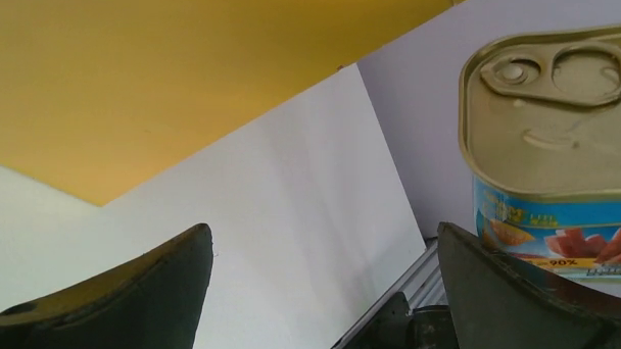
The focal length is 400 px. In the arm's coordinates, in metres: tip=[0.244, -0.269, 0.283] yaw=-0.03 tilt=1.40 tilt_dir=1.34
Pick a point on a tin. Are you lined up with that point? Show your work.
Tin: at (557, 111)
Spot straight below the gripper: (323, 233)
Gap right in the picture ≈ -0.008 m (measured parallel to the ground, though from here the point appears right of the landing spot)
Gap up in the picture ≈ 0.011 m
Picture right, in the arm's axes = (cos(yaw), sin(yaw)) = (cos(-0.03), sin(-0.03)) = (1.000, -0.030)
Picture up, in the arm's axes = (-sin(yaw), cos(yaw)) = (0.030, 1.000)
Move = gap right × picture right + gap up × picture up = -0.008 × (1.000, -0.030) + 0.011 × (0.030, 1.000) = (-0.008, 0.011) m
Goal = tip + move = (0.244, -0.269) + (-0.008, 0.011) = (0.236, -0.258) m
Distance to move = √((-0.008)² + 0.011²) = 0.014 m
Lined up (within 0.02 m)? 0.014 < 0.02, so yes
